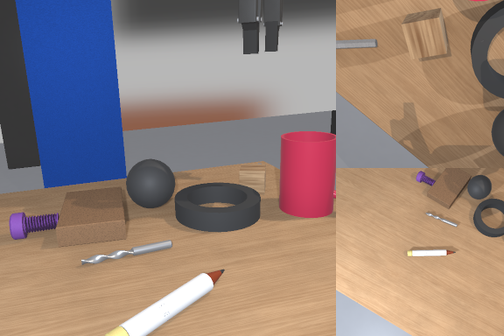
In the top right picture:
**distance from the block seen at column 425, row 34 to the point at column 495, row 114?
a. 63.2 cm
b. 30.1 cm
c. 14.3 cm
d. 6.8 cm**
c

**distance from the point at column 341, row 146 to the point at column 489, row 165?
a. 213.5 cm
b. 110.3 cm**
b

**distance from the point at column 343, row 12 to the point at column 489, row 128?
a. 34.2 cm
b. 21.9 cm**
b

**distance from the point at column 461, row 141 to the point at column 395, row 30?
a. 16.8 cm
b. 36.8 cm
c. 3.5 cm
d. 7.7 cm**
a

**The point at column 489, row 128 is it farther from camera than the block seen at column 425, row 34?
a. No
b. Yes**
b

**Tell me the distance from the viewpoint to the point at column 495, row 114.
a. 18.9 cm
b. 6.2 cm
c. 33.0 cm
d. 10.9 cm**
c

